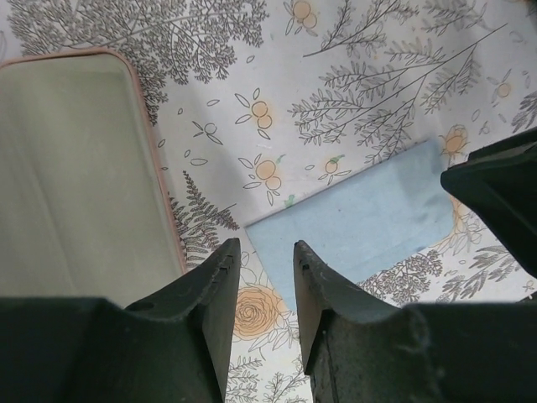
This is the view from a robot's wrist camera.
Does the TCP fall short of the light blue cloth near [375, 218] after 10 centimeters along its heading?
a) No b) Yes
a)
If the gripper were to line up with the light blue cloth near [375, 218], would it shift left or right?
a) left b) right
b)
